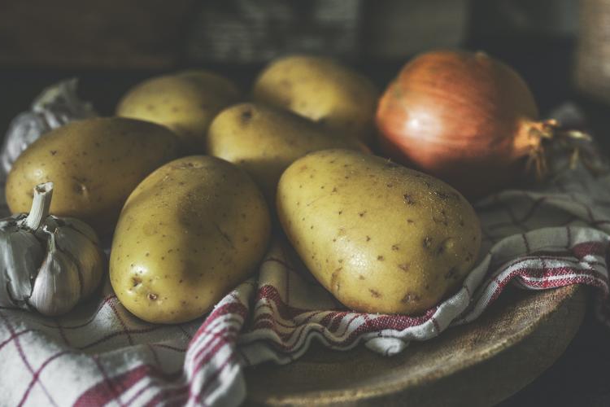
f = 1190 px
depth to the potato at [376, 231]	18 inches.
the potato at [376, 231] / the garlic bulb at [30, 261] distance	5 inches.
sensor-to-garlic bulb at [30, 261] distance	18 inches.
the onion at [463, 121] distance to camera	21 inches.
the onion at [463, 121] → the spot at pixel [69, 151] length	7 inches.
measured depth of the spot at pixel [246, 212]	18 inches.
